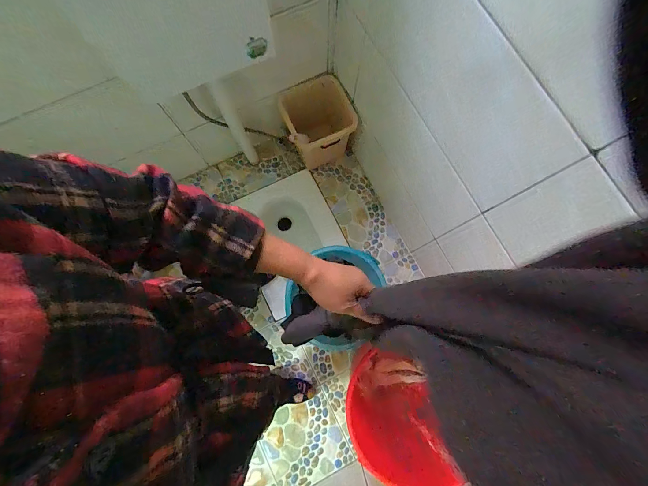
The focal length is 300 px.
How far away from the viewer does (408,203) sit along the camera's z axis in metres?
1.402

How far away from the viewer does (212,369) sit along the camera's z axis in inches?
14.35

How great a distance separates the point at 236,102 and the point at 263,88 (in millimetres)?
116

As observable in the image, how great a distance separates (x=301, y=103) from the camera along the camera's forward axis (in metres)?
1.203

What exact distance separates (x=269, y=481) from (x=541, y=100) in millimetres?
1712

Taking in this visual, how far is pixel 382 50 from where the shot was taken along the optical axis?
1057mm

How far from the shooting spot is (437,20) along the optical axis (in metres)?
0.945

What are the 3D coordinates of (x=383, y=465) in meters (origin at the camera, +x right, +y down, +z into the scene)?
(0.186, 0.697, 0.933)

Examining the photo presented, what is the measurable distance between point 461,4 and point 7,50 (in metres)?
1.156

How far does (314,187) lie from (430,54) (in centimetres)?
68.7

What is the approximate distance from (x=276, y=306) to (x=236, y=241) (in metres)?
0.955

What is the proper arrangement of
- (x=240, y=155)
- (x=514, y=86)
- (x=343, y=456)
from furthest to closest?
1. (x=240, y=155)
2. (x=343, y=456)
3. (x=514, y=86)

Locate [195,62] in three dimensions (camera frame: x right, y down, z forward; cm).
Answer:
(-34.4, -48.4, 79.6)

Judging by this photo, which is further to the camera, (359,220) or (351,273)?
(359,220)

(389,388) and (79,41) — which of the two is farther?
(389,388)

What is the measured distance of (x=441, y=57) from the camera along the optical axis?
105.8 cm

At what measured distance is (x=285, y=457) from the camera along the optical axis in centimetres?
115.6

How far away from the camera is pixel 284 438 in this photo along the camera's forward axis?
1.170 m

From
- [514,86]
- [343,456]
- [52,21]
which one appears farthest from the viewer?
[343,456]

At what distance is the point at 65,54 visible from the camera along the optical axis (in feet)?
2.251

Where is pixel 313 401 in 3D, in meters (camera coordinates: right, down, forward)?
(-0.041, 0.632, 1.188)

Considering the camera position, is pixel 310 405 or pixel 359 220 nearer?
pixel 310 405

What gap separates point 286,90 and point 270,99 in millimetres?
73
